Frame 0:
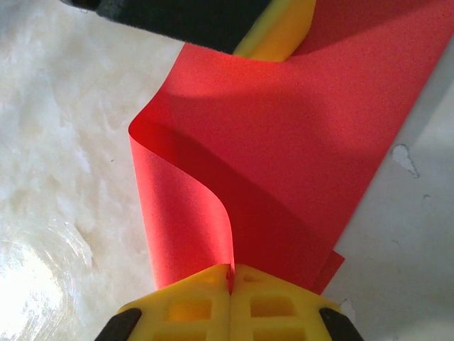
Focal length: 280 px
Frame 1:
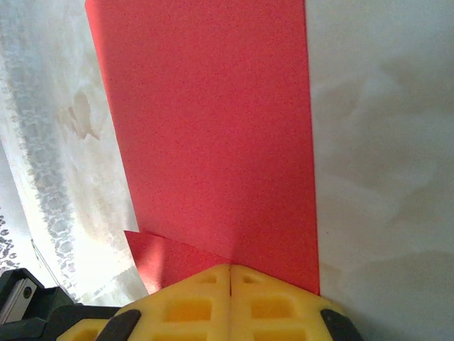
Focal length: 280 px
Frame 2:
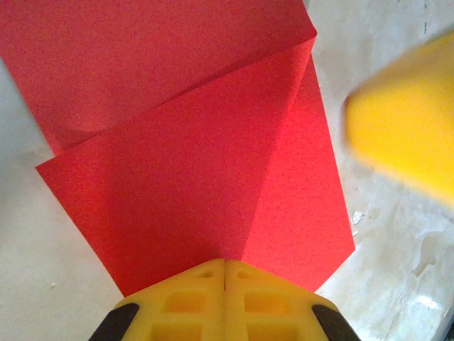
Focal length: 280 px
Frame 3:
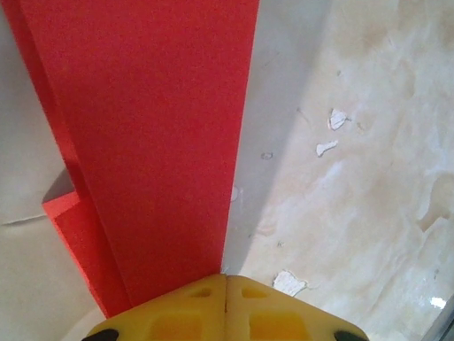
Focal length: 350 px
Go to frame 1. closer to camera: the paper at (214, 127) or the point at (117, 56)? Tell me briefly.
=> The paper at (214, 127) sits closer.
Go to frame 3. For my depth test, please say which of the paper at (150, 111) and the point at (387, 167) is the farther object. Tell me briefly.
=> My answer is the point at (387, 167).
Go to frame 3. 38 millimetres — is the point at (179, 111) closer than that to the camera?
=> No.
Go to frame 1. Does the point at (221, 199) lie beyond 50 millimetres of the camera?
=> Yes.
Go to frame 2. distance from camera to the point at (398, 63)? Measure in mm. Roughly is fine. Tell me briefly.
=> Depth: 78 millimetres.
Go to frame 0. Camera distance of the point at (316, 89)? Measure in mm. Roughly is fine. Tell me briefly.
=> The point at (316, 89) sits about 103 millimetres away.
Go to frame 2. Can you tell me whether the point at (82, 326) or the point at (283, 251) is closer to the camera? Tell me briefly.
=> The point at (82, 326) is closest.
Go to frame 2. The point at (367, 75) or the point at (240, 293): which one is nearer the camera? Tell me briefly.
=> Going with the point at (240, 293).
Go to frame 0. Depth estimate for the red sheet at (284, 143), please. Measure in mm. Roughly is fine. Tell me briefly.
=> Close to 106 millimetres.
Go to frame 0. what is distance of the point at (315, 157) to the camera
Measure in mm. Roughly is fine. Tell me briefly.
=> Estimated at 101 millimetres.
